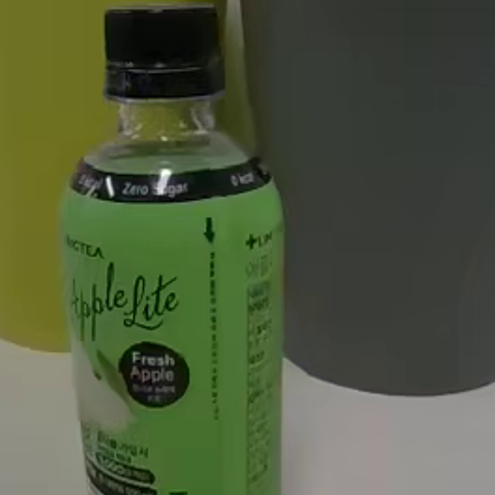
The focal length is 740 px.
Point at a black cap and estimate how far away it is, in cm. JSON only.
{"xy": [164, 51], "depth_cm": 17.8}
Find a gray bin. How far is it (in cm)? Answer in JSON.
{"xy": [422, 147], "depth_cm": 33.7}
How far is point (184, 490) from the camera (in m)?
0.209
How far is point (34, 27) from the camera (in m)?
0.360
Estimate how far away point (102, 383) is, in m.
0.201
